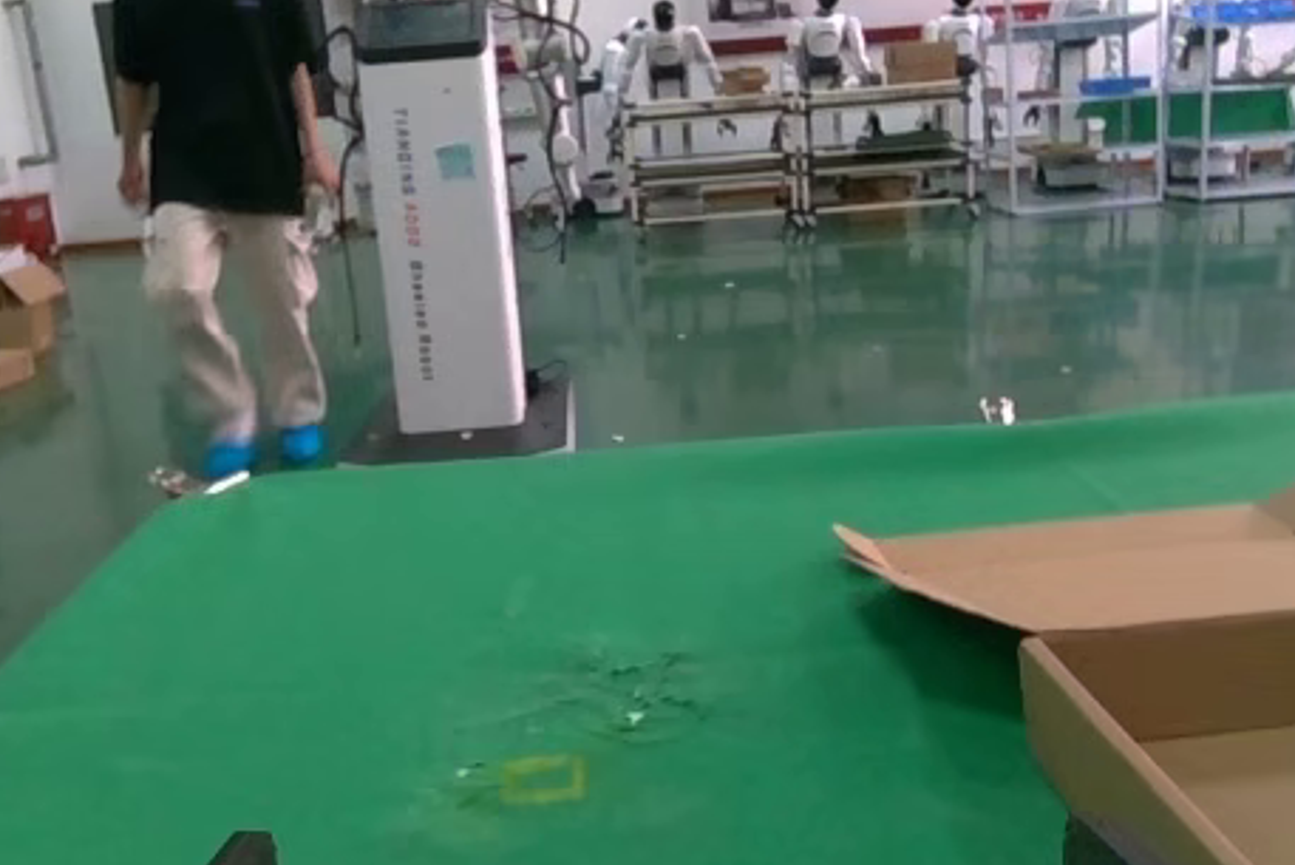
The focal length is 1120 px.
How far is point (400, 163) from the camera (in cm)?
289.2
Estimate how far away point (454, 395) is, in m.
3.04
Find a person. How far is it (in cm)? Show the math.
Location: (219, 123)
Edges: (124, 163), (320, 132)
Size in the image = √((320 − 124)² + (163 − 132)²) = 198 px
Physical size ≈ 50.2 cm
Distance from the camera = focal length × physical size / size in the image = 1120 × 50.2 / 198 = 284.0 cm
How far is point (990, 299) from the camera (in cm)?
422.1
